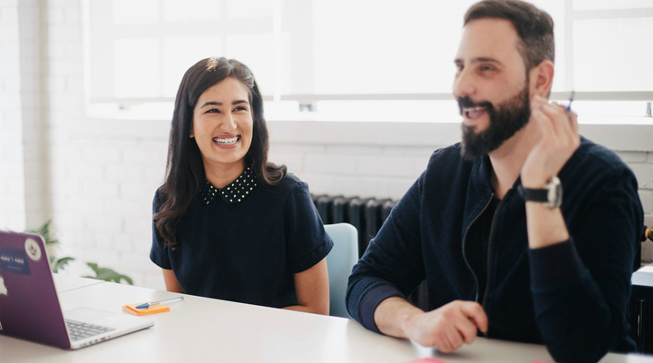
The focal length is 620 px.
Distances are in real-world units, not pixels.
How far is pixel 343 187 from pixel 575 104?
3.22 ft

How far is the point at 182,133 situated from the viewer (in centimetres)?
189

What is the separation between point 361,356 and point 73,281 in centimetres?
98

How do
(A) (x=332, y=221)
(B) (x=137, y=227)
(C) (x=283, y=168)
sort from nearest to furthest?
(C) (x=283, y=168), (A) (x=332, y=221), (B) (x=137, y=227)

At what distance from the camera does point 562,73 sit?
2.19 metres

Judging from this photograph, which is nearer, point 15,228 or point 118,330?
point 118,330

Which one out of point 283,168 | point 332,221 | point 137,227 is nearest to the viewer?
point 283,168

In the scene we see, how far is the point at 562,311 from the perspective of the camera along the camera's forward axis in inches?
41.0

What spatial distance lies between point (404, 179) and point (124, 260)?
1.68 meters

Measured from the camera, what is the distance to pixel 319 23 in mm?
2660

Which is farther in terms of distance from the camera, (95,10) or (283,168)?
(95,10)

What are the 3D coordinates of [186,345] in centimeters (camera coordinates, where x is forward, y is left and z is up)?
(120, 27, -32)

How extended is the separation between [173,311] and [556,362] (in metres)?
0.82

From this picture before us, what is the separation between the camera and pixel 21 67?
3.36 metres

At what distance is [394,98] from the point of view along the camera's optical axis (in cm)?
251

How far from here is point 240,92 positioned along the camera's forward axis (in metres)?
1.87

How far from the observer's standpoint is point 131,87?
3227mm

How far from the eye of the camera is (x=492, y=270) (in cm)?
129

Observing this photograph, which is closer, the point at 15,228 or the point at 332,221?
the point at 332,221

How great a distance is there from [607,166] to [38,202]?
3215 millimetres

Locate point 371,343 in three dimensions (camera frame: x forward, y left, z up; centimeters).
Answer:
(119, -9, -31)

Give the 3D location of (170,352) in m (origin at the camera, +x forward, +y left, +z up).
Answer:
(1.16, 0.29, -0.32)

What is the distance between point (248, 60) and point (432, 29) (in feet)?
2.92
